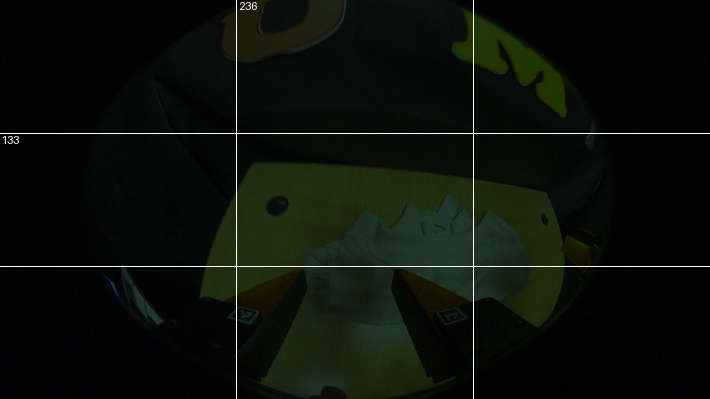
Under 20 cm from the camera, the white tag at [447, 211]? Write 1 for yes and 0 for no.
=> 0
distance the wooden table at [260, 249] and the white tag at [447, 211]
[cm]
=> 40.0 cm.
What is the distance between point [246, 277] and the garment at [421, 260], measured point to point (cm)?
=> 33.3 cm.
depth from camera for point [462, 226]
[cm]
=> 32.1 cm.
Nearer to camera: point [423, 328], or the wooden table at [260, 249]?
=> Point [423, 328].
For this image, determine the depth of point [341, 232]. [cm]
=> 33.0 cm.
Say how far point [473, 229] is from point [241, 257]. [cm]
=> 49.1 cm.
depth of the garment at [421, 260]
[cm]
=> 28.7 cm.
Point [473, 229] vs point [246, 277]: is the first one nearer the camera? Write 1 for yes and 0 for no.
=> 0
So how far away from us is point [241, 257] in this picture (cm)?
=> 29.1 cm.
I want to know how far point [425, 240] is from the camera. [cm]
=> 30.8 cm.
